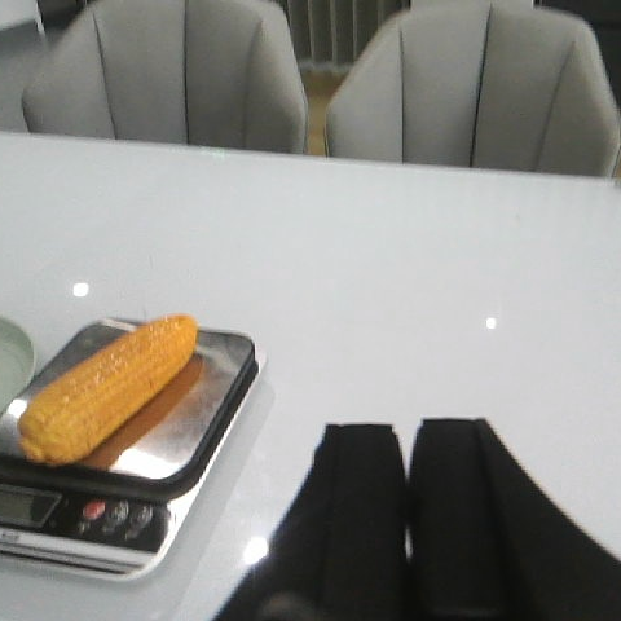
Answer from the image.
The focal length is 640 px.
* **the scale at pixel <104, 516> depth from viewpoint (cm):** 36.9
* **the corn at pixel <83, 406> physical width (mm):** 45
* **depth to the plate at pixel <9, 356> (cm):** 50.5
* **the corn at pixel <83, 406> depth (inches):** 14.7
